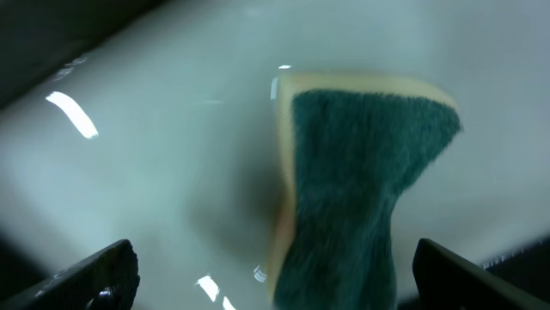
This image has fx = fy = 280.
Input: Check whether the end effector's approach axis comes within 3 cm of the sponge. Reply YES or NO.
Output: NO
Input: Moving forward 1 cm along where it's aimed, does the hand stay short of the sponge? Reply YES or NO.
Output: YES
